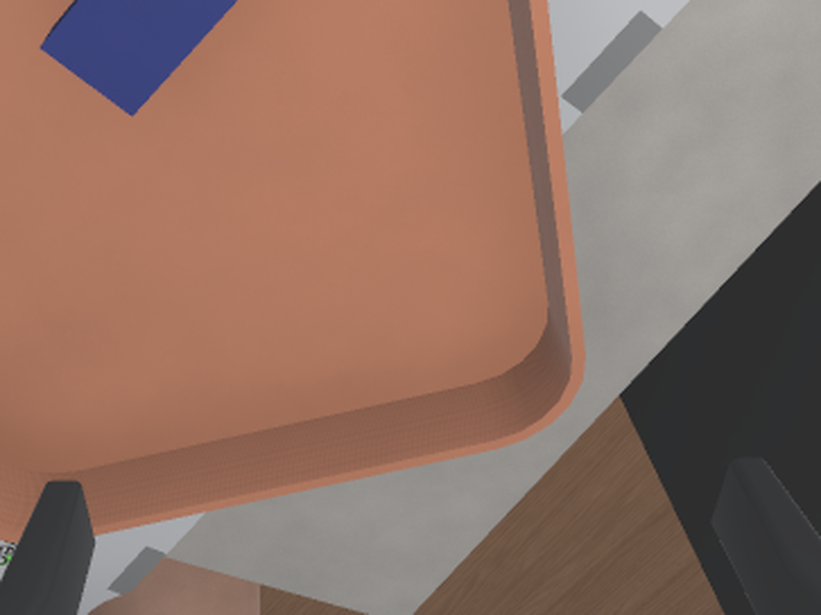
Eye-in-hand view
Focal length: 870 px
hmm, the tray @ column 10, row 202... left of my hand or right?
left
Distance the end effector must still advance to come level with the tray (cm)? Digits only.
17.2
